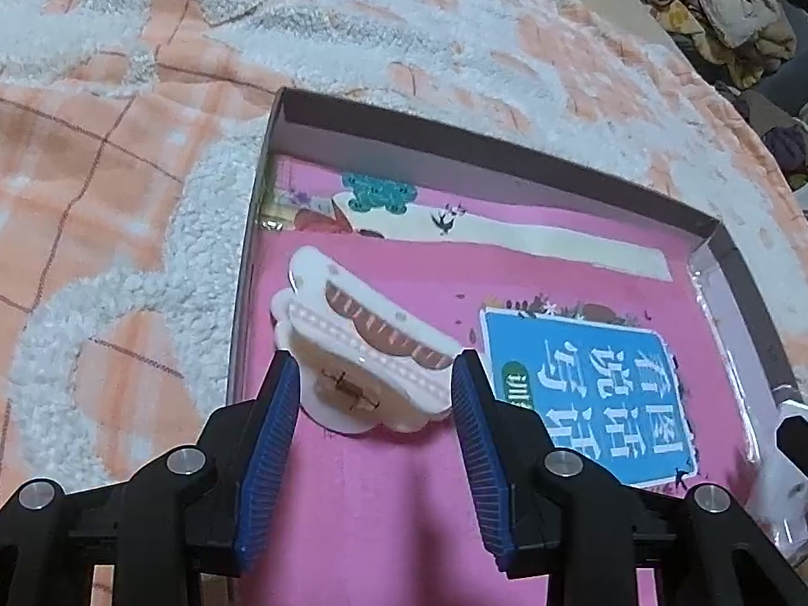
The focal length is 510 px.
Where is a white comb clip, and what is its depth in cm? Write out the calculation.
Location: (376, 365)
Endpoints: (271, 305), (440, 417)
Apparent size = sqrt((440 - 271)^2 + (417 - 305)^2) = 203 px
True size ≈ 6.4 cm
Depth = focal length * true size / apparent size = 510 * 6.4 / 203 = 16.1 cm
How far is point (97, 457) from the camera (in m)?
0.13
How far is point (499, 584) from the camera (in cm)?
14.3
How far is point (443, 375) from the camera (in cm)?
15.7
